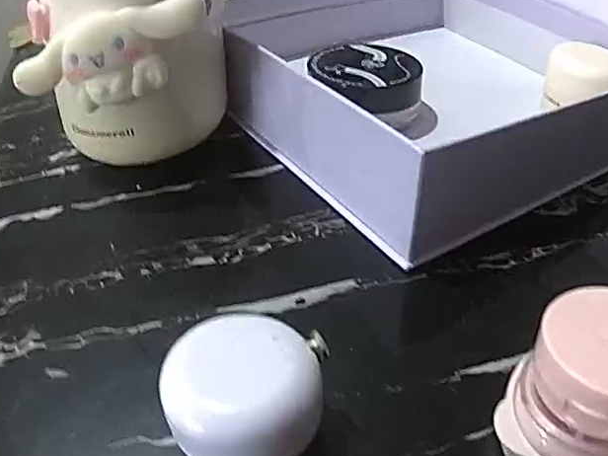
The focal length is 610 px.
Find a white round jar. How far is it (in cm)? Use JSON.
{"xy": [242, 393], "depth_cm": 17.2}
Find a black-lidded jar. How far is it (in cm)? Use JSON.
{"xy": [367, 74], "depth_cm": 32.3}
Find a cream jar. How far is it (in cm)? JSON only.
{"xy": [587, 72], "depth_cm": 31.2}
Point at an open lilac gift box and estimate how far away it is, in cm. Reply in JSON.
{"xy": [508, 171], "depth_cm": 26.1}
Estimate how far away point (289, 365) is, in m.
0.179
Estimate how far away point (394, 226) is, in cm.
25.7
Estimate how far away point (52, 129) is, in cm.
35.7
